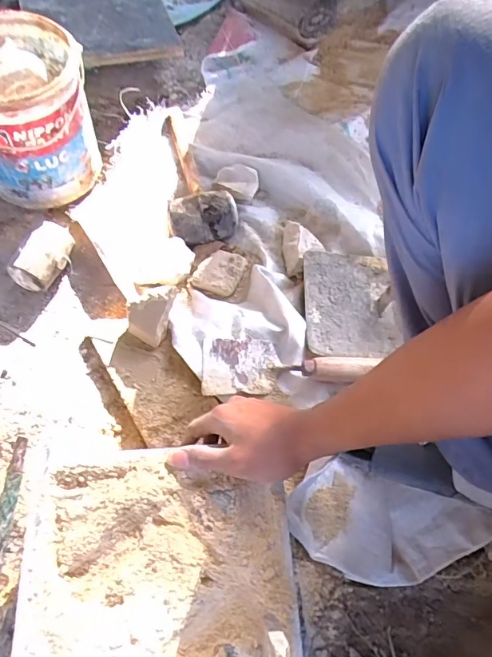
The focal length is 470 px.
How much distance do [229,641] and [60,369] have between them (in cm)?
38.3

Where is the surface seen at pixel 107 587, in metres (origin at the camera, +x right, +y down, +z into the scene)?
(-0.115, 0.215, 0.387)

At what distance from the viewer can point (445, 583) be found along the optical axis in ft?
1.709

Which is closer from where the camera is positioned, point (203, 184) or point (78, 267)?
point (78, 267)

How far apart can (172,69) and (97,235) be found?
421 millimetres

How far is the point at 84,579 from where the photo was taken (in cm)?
39.8

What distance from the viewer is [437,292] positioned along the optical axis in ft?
1.201

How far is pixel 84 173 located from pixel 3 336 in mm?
267

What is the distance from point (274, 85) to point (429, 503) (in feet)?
2.380

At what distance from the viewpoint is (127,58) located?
30.43 inches

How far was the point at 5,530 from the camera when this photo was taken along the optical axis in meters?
0.507

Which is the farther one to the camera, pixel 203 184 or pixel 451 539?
pixel 203 184

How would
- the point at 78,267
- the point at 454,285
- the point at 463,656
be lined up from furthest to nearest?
the point at 78,267
the point at 463,656
the point at 454,285

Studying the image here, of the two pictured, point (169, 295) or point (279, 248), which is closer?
point (169, 295)

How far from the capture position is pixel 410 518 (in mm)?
551

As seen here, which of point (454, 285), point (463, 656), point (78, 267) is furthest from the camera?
point (78, 267)

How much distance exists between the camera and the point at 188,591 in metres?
0.390

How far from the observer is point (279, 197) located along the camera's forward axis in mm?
751

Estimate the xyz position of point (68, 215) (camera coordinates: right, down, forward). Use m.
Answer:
(-0.272, -0.173, 0.714)

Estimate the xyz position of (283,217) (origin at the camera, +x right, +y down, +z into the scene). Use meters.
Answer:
(0.059, -0.176, 0.737)

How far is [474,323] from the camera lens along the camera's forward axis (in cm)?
28.4

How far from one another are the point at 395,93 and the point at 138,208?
1.562ft

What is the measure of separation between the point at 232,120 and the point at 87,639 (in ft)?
2.417
